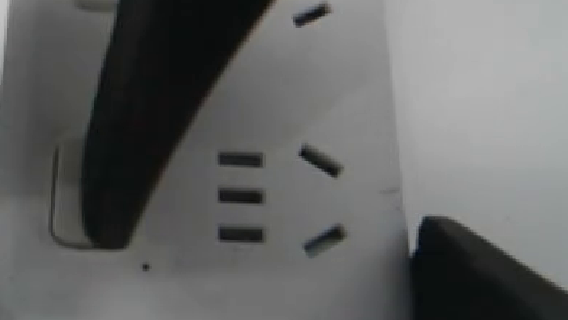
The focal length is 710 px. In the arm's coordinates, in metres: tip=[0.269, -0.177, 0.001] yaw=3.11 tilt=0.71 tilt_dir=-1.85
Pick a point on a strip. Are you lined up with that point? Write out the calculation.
Strip: pixel (207, 301)
Spot straight below the gripper: (199, 300)
Offset right in the picture ≈ -0.001 m
Offset up in the picture ≈ -0.001 m
Picture right, in the arm's axes = (cos(yaw), sin(yaw)) = (cos(3.11), sin(3.11)) = (-1.000, 0.032)
Picture up, in the arm's axes = (-sin(yaw), cos(yaw)) = (-0.032, -1.000)
Move = offset right · picture right + offset up · picture up = -0.001 · (-1.000, 0.032) + (-0.001) · (-0.032, -1.000) = (0.001, 0.001) m
Target = tip + move = (0.269, -0.177) + (0.001, 0.001) = (0.270, -0.176) m
Length of the move = √(0.001² + 0.001²) = 0.001 m
Lined up (within 0.02 m)? 0.001 < 0.02, so yes
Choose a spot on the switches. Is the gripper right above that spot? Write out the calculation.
Switches: pixel (65, 201)
Spot straight below the gripper: (199, 300)
Offset right in the picture ≈ -0.023 m
Offset up in the picture ≈ 0.014 m
Picture right, in the arm's axes = (cos(yaw), sin(yaw)) = (cos(3.11), sin(3.11)) = (-1.000, 0.032)
Picture up, in the arm's axes = (-sin(yaw), cos(yaw)) = (-0.032, -1.000)
Move = offset right · picture right + offset up · picture up = -0.023 · (-1.000, 0.032) + 0.014 · (-0.032, -1.000) = (0.023, -0.015) m
Target = tip + move = (0.269, -0.177) + (0.023, -0.015) = (0.292, -0.192) m
Length of the move = √(0.023² + (-0.015)²) = 0.027 m
Lined up (within 0.02 m)? 0.027 ≥ 0.02, so no
